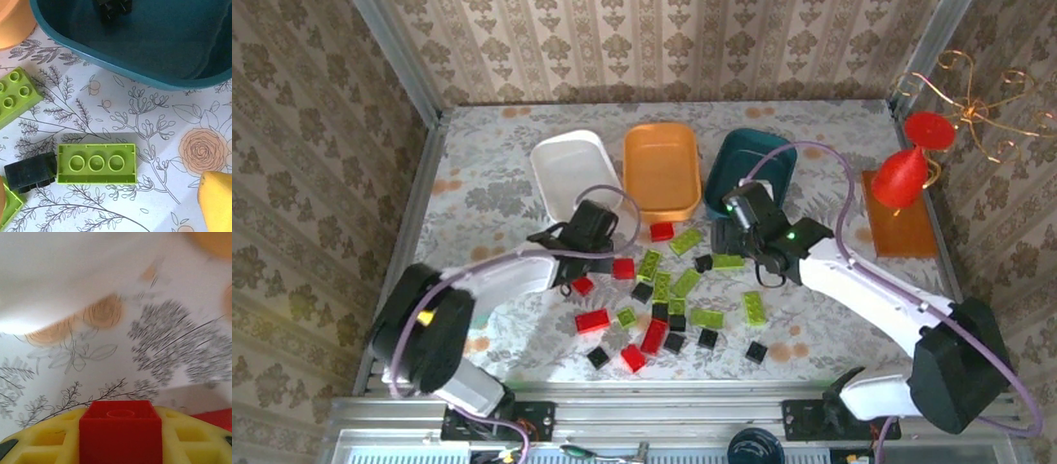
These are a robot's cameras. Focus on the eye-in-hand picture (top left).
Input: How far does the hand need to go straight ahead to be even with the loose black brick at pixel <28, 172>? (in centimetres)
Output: approximately 7.5 cm
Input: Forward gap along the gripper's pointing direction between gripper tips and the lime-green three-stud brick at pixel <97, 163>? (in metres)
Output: approximately 0.093 m
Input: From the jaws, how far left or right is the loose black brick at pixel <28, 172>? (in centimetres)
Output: left: 5.3 cm
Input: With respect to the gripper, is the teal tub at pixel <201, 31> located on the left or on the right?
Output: right
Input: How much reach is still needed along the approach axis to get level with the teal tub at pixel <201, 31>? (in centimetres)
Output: approximately 16.0 cm
